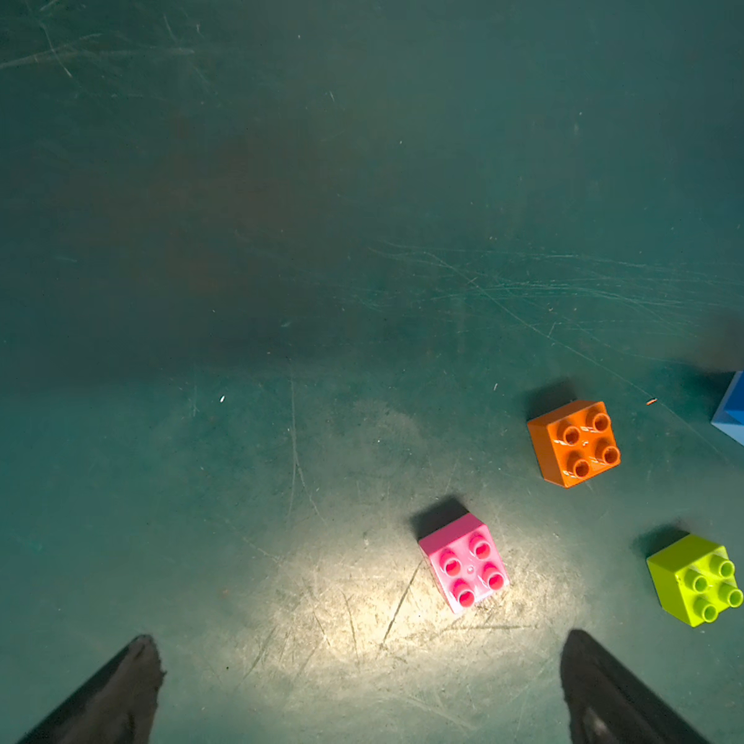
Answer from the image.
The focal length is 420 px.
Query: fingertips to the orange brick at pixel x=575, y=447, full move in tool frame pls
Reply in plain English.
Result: In the end effector's own frame, reaching the orange brick at pixel x=575, y=447 takes a move of 10.3 centimeters right, 2.6 centimeters down and 10.5 centimeters forward.
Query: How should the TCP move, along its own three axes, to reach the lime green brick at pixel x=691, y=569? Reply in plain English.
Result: The fingertips will meet the lime green brick at pixel x=691, y=569 after a gripper-frame move of 17.2 centimeters right, 8.7 centimeters down and 9.1 centimeters forward.
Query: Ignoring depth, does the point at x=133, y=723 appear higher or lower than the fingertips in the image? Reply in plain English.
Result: In the image, the point at x=133, y=723 appears lower than the fingertips.
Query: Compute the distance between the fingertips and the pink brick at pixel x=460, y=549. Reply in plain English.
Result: 11.2 centimeters, roughly.
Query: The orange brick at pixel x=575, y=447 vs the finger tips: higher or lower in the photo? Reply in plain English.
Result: The orange brick at pixel x=575, y=447 is higher in the photo.
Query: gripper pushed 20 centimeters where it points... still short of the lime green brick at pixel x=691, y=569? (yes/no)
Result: no
